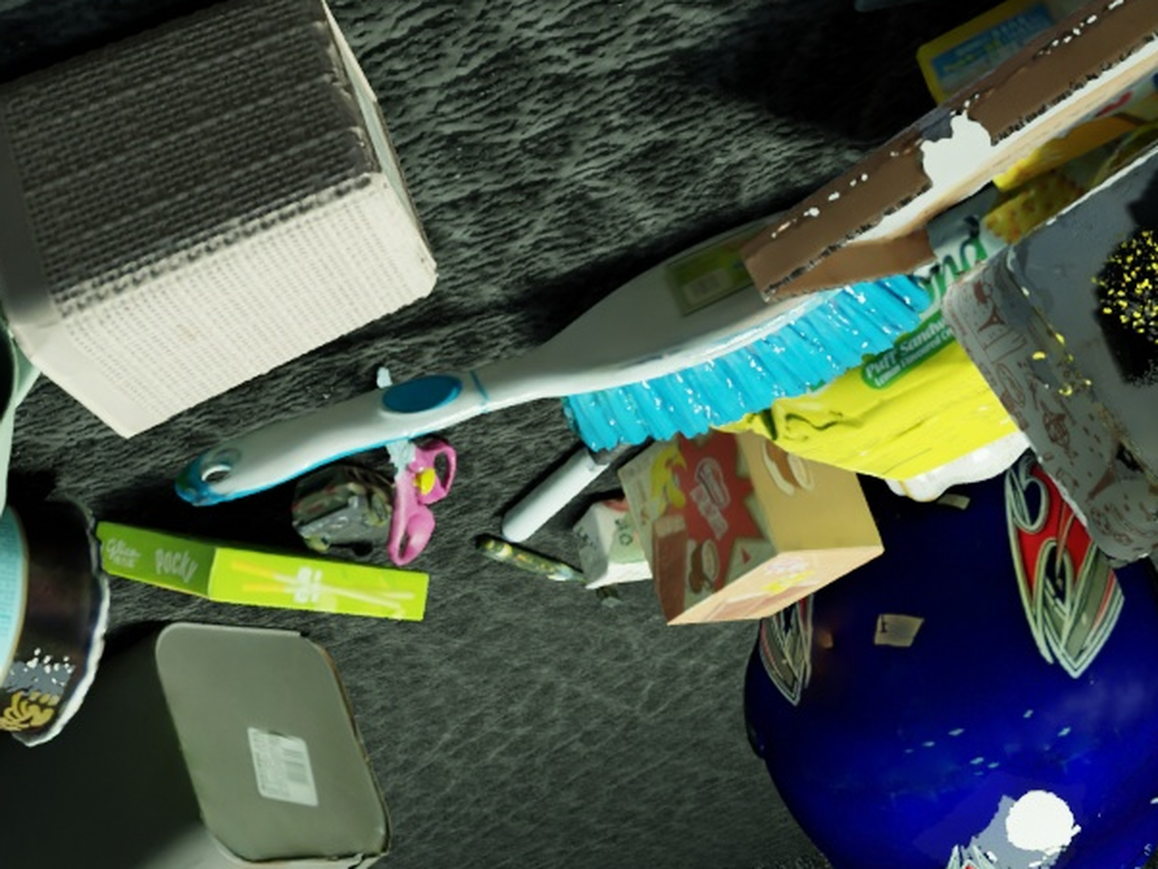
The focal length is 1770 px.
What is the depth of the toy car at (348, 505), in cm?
87.0
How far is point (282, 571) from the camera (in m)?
0.859
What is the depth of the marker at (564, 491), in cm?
93.3
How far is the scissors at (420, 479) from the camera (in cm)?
80.8
